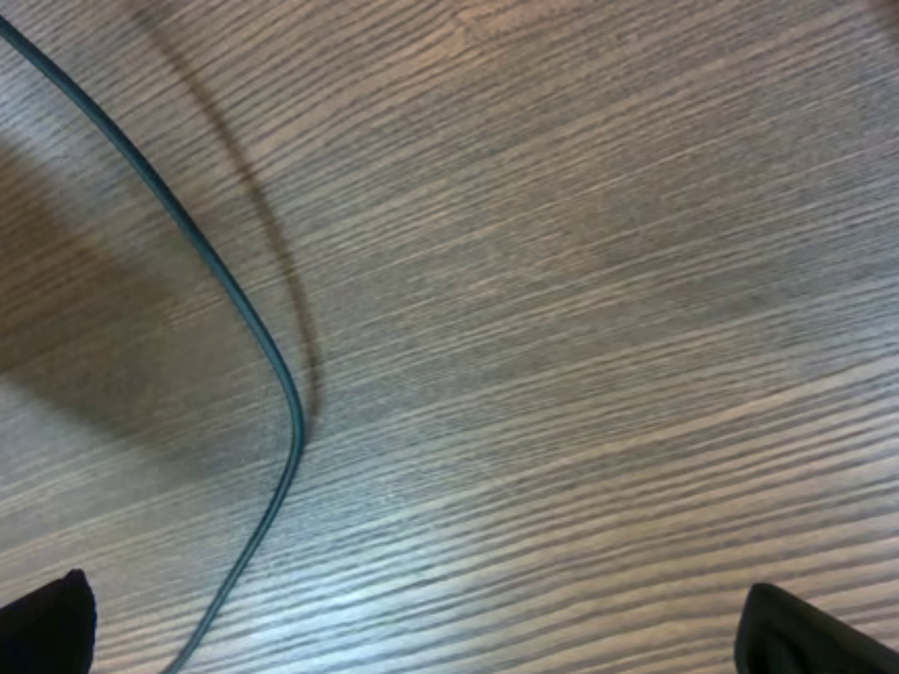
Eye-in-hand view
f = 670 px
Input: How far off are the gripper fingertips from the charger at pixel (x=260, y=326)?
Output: around 14.0cm
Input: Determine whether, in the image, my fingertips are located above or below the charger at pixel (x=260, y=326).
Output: below
